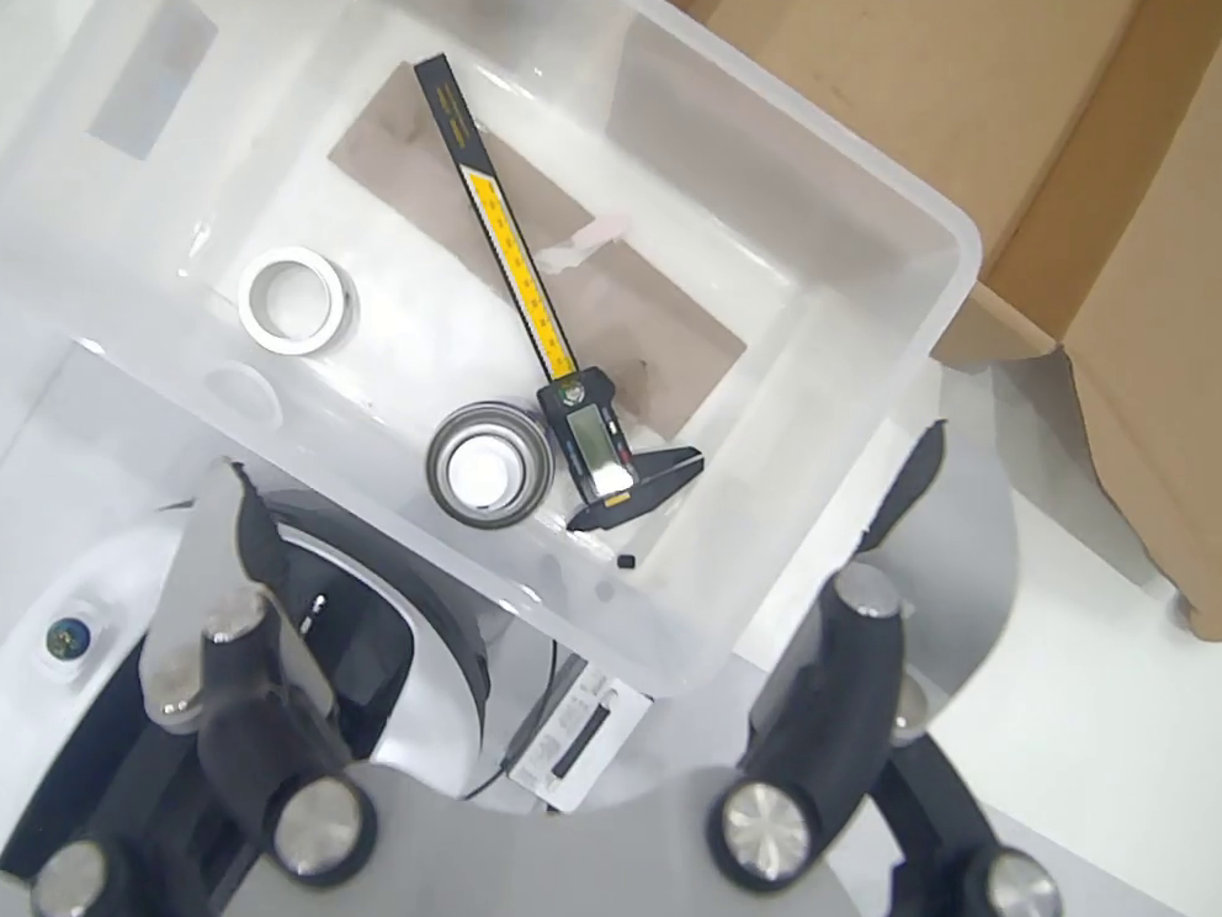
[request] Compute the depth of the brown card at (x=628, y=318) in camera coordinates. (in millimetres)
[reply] 286 millimetres.
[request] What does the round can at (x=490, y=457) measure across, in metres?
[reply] 0.040 metres.
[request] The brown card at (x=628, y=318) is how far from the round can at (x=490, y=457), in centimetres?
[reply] 13.4 centimetres.
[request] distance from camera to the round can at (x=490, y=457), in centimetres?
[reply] 18.2 centimetres.
